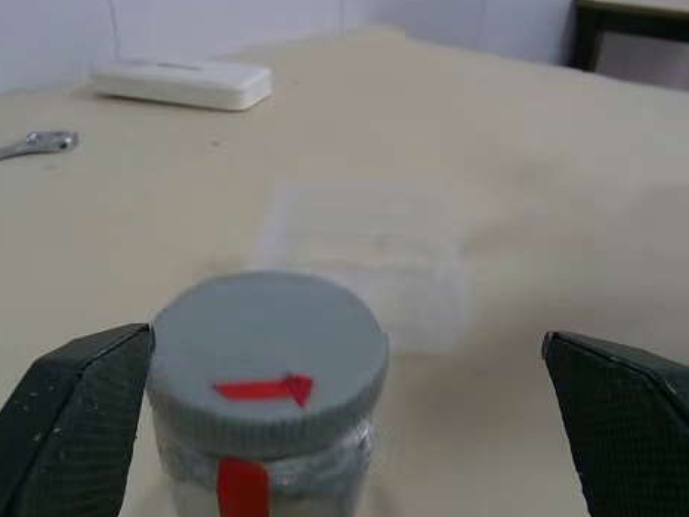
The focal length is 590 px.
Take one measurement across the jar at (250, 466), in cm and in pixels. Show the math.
Real size ≈ 3.7 cm
Opposite edges: (160, 458), (364, 477)
Apparent size = √((364 − 160)² + (477 − 458)²) = 205 px
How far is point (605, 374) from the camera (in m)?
0.084
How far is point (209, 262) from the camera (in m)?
0.325
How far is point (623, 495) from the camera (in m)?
0.079
